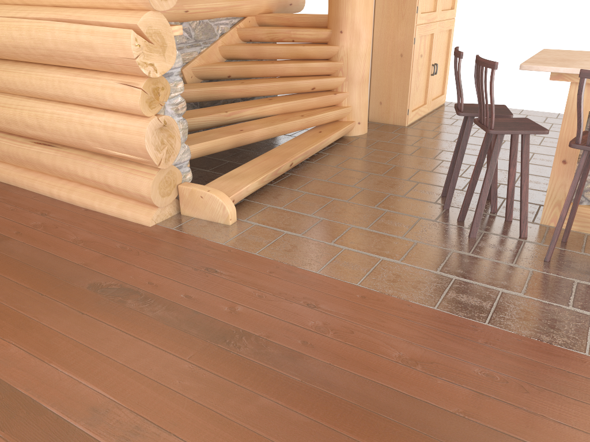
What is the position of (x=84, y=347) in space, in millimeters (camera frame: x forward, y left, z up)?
(2775, 1141, -687)

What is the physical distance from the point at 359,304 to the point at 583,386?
1236mm

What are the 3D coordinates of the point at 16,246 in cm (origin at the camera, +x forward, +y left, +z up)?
(386, 211, -19)

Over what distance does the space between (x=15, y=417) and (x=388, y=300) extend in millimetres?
2084

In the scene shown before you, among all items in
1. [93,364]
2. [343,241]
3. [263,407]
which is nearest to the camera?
[263,407]

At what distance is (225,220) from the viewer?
13.7ft

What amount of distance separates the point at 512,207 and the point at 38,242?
377 cm

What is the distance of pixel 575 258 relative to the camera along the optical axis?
367 cm

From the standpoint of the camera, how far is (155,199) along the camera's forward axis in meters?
4.10

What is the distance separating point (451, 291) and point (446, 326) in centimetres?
39

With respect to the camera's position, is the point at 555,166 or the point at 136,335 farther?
the point at 555,166

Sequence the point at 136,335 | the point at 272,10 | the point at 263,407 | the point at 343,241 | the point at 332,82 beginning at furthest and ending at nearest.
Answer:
the point at 272,10 → the point at 332,82 → the point at 343,241 → the point at 136,335 → the point at 263,407

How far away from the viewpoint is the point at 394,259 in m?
3.66

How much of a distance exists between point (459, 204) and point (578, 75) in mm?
1400

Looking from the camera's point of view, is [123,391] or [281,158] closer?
[123,391]

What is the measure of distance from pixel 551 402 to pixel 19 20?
4.52 meters

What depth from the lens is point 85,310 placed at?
309cm

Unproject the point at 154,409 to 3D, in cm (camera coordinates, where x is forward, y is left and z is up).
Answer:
(237, 65, -87)

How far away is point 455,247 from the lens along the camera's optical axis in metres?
3.82

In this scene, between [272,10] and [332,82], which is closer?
[332,82]

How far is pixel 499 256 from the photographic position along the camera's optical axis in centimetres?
369

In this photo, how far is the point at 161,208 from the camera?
4.23m

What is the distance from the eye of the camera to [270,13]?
6894 millimetres
